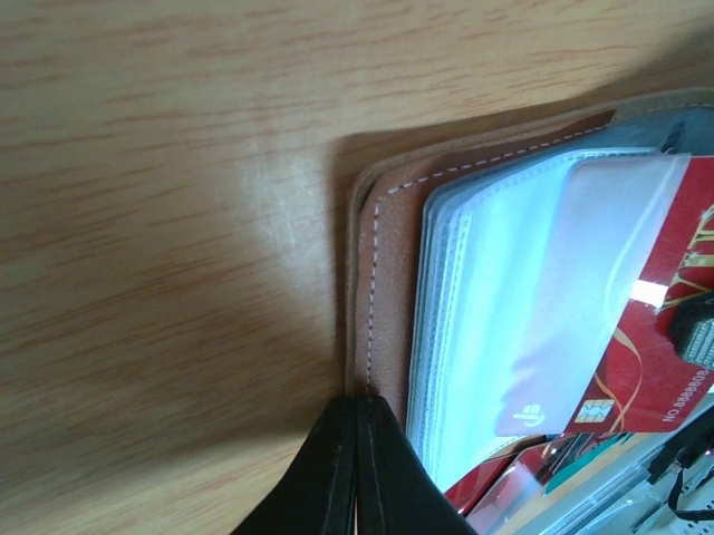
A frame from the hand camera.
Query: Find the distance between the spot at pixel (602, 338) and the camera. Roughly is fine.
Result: 0.10 m
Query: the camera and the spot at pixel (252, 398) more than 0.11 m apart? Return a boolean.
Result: false
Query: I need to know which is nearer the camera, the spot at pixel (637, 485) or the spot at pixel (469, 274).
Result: the spot at pixel (469, 274)
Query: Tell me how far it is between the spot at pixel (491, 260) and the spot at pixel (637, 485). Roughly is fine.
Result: 0.45 m
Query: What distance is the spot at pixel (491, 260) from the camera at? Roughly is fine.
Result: 0.08 m
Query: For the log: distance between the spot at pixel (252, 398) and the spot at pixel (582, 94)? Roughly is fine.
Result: 0.08 m
